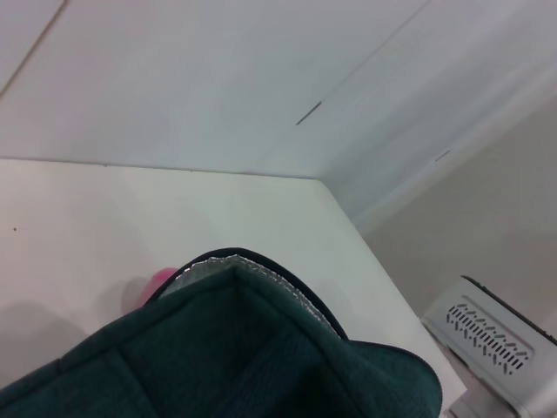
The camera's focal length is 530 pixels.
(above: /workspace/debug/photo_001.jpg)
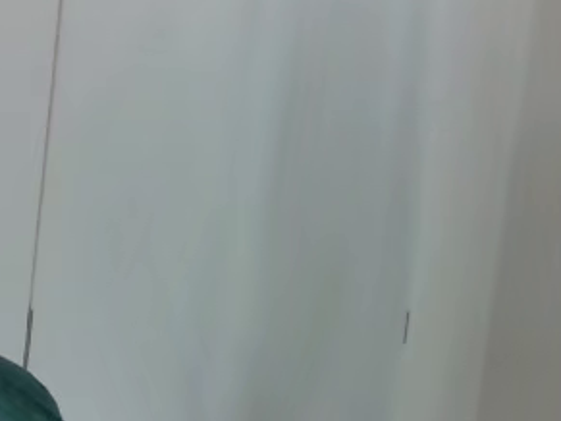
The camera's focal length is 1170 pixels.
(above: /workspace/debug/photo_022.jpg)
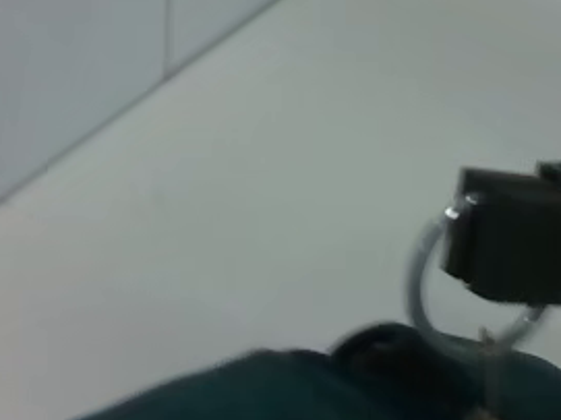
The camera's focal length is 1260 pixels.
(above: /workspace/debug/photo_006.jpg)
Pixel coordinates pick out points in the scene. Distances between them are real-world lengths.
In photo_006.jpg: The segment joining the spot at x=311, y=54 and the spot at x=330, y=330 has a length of 186mm.
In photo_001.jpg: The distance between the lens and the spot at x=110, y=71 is 410mm.
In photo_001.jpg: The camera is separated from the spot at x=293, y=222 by 768mm.
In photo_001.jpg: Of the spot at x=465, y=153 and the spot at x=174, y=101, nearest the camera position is the spot at x=174, y=101.
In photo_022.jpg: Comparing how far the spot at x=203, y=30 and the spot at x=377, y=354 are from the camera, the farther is the spot at x=377, y=354.
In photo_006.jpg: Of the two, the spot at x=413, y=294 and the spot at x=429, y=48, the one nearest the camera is the spot at x=413, y=294.
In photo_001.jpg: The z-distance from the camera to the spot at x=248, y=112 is 583mm.
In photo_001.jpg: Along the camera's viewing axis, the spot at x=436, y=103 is 897mm out.
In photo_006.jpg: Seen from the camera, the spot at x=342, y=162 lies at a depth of 598mm.
